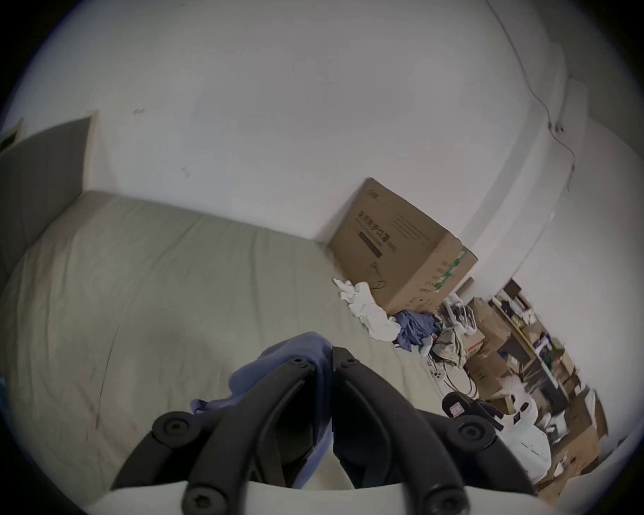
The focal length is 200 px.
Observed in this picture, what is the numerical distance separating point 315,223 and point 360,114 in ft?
2.209

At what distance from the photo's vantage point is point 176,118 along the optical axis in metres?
0.586

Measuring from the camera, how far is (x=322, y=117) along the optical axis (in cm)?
82.6

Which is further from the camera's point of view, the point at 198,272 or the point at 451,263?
the point at 451,263

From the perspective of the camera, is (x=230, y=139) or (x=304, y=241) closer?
(x=230, y=139)

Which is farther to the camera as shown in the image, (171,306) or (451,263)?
(451,263)

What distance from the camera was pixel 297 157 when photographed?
3.015 feet

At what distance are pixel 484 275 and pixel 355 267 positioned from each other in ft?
7.992

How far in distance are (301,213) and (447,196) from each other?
124.4 centimetres

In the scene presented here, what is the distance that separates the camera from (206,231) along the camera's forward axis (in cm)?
76.8

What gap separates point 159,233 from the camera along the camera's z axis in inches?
23.84

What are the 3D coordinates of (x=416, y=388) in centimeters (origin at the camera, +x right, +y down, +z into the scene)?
(35.0, 48.8, 59.3)

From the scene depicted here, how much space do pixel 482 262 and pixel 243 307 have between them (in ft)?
9.715

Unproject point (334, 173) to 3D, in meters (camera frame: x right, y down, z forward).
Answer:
(0.068, -0.458, 1.041)

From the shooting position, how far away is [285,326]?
0.589 metres

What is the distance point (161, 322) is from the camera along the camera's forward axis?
0.382 m

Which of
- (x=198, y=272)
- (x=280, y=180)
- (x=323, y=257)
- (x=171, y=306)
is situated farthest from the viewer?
(x=323, y=257)

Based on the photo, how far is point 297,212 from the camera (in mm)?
1113

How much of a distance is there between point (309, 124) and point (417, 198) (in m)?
0.944

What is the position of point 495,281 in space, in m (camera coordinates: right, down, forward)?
(2.433, 0.317, 2.134)

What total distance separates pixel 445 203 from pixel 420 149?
24.73 inches

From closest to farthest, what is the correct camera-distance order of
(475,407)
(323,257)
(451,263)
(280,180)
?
(475,407), (451,263), (280,180), (323,257)

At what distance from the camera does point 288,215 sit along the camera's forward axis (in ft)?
3.609
